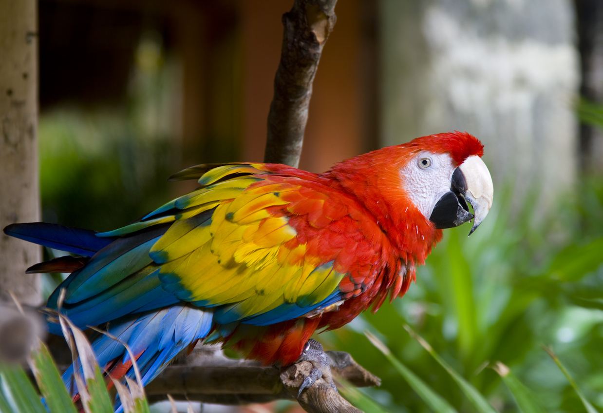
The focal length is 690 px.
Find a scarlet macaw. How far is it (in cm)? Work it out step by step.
Pixel: (265, 251)
Edge pixels: (51, 324), (489, 186)
Apparent span = sqrt((489 - 51)^2 + (324 - 186)^2) = 459 px
Physical span ≈ 46.0 cm
Distance from the camera = focal length * physical span / apparent span = 690 * 46.0 / 459 = 69.2 cm
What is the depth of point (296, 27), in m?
0.681
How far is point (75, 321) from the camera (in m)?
0.656
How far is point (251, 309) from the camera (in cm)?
67.0
